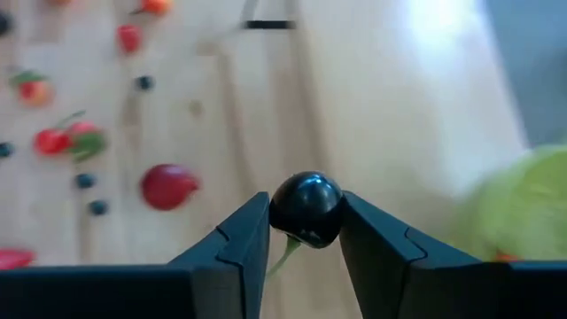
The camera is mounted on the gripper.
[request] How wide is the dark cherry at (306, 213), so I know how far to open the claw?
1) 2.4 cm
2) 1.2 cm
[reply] 1) 2.4 cm
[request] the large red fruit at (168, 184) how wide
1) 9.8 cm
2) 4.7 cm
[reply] 2) 4.7 cm
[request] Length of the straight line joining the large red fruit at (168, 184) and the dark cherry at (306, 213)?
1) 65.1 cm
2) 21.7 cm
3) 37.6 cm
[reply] 2) 21.7 cm
